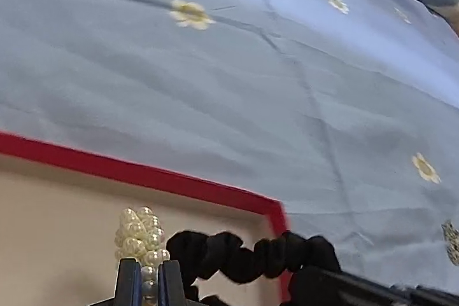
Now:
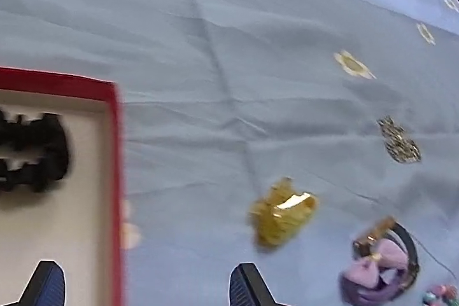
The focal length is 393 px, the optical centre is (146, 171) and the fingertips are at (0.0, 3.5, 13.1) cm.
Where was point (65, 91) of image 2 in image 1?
[232, 203]
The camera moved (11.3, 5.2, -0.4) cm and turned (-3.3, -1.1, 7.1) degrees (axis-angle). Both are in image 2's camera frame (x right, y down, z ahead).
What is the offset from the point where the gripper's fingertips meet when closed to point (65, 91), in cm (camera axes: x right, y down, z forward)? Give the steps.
In image 1: (232, 203)
Lens distortion: small
Corrected for the turn = (232, 203) rotated by (3.3, 1.1, -7.1) degrees = (242, 169)
Shift in x = 242 − 65 = 177 px
Pixels from centre = 242 − 146 = 96 px
Depth = (focal length × move right − pixels from centre × move ahead) ÷ shift = (393 × 11.3 − 96 × (-0.4)) ÷ 177 = (4440.9 − (-38.4)) ÷ 177 = 4479.3 ÷ 177 = 25.3 cm
Right of the camera ≈ -5.3 cm
Down from the camera ≈ -5.3 cm
Offset = (right, down, depth) − fingertips = (-5.3, -5.3, 25.3) − (0.0, 3.5, 13.1) = (-5.3, -8.8, 12.2) cm
Would the fingertips close on that exact spot? no
